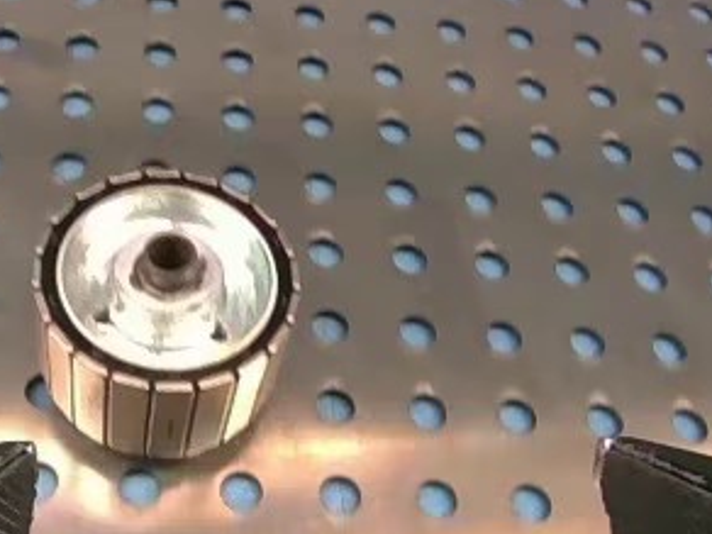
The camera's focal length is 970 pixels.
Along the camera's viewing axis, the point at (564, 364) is 232 mm out.
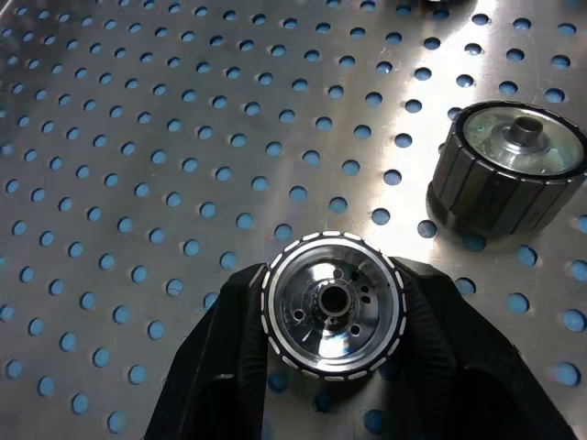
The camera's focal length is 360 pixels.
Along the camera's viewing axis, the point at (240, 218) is 131 mm out.
